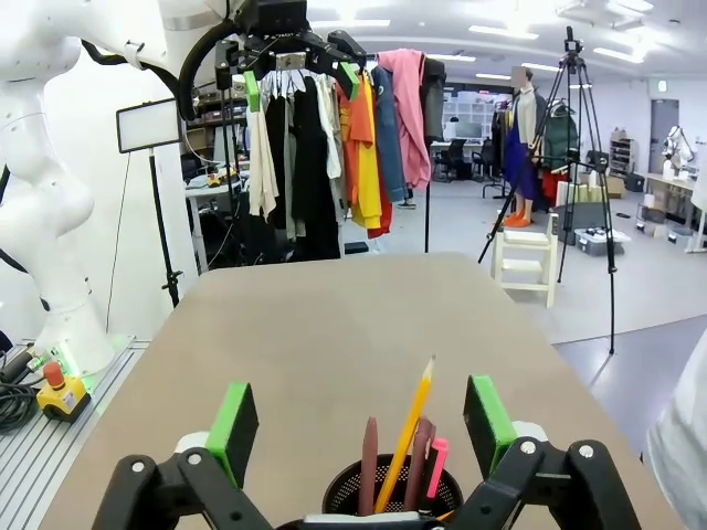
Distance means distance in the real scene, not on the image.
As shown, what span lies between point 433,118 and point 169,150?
1.347m

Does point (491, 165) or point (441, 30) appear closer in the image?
point (441, 30)

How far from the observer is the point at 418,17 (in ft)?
14.674

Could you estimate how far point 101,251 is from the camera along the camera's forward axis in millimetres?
1398

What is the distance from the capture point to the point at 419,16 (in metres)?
4.439

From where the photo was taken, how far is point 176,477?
0.094 m

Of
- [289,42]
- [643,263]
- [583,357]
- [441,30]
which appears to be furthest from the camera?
[441,30]

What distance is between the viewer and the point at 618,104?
529.6cm

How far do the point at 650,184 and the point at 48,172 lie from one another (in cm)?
603.1

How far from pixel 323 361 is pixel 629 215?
589.5cm

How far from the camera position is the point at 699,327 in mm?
2069

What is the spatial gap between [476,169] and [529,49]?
2193mm

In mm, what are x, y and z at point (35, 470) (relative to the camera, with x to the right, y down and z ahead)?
(-523, 323, 449)

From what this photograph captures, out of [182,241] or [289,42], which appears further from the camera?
[182,241]

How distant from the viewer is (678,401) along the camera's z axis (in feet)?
1.217

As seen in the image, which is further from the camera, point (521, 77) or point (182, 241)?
point (521, 77)

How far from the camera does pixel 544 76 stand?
5.355 meters

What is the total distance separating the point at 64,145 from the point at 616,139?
23.819ft

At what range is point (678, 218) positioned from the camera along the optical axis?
164.31 inches

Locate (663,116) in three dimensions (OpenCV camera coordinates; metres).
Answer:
(5.312, -2.716, 5.023)

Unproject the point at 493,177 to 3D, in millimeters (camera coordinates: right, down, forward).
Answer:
(2087, -1461, 5658)

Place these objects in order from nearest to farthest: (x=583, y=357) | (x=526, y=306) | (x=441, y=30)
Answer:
(x=583, y=357) → (x=526, y=306) → (x=441, y=30)

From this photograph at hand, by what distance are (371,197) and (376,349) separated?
4.293ft
